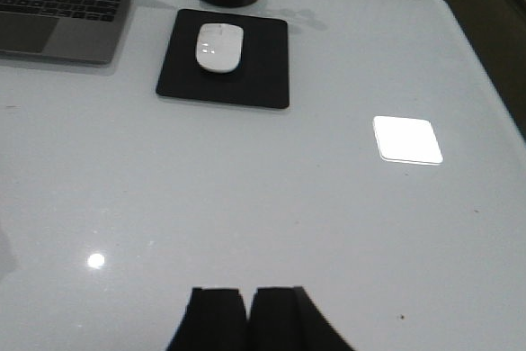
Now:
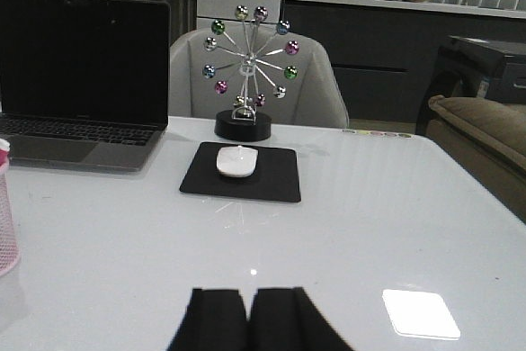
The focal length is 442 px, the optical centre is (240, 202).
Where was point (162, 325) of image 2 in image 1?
[148, 277]
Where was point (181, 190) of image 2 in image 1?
[158, 92]
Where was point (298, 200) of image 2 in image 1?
[287, 104]
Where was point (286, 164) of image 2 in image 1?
[275, 47]
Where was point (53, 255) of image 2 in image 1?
[30, 191]
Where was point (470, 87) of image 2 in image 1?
out of view
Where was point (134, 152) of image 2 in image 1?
[101, 33]
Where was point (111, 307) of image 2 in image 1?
[97, 257]
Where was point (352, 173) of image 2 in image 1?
[349, 59]
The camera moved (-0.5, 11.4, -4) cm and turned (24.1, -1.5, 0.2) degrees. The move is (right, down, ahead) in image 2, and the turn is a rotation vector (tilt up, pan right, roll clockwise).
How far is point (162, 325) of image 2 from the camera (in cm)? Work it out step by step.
Match in image 1: (148, 277)
Lens distortion: small
Corrected for the turn = (148, 277) rotated by (-24.1, 1.5, -0.2) degrees = (145, 496)
Parallax in y = 496 - 325 = 171 px
Pixels from centre = 496 - 202 = 294 px
Depth = (focal length * move down - pixels from centre * move ahead) / parallax = (442 * 11.4 - 294 * (-4)) / 171 = (5038.8 - (-1176)) / 171 = 6214.8 / 171 = 36.3 cm
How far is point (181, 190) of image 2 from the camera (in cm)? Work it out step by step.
Match in image 1: (158, 92)
Lens distortion: small
Corrected for the turn = (158, 92) rotated by (-24.1, 1.5, -0.2) degrees = (171, 281)
Parallax in y = 281 - 190 = 91 px
Pixels from centre = 281 - 202 = 79 px
Depth = (focal length * move down - pixels from centre * move ahead) / parallax = (442 * 11.4 - 79 * (-4)) / 91 = (5038.8 - (-316)) / 91 = 5354.8 / 91 = 58.8 cm
